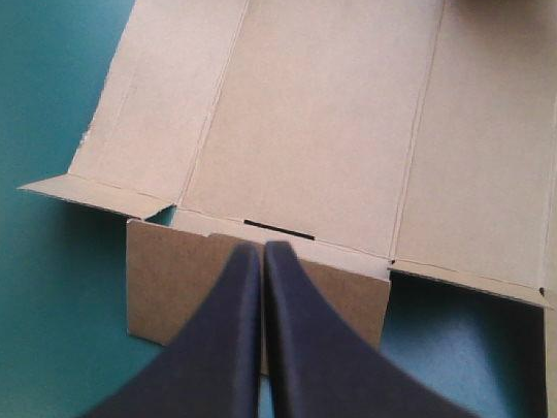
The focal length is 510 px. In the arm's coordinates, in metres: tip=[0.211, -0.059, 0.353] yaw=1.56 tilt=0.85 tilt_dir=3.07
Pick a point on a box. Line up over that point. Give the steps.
Box: at (360, 93)
Where the gripper would land: (236, 373)
Offset right in the image ≈ 0.099 m
Offset up in the image ≈ 0.199 m
Image right, in the arm's axes = (cos(yaw), sin(yaw)) = (cos(1.56), sin(1.56)) = (0.011, 1.000)
Image up, in the arm's axes = (-sin(yaw), cos(yaw)) = (-1.000, 0.011)
Move = offset right × image right + offset up × image up = 0.099 × (0.011, 1.000) + 0.199 × (-1.000, 0.011) = (-0.198, 0.101) m
Goal = tip + move = (0.211, -0.059) + (-0.198, 0.101) = (0.013, 0.042) m
Length of the move = √((-0.198)² + 0.101²) = 0.222 m
Lined up already (within 0.02 m)? 0.222 ≥ 0.02, so no
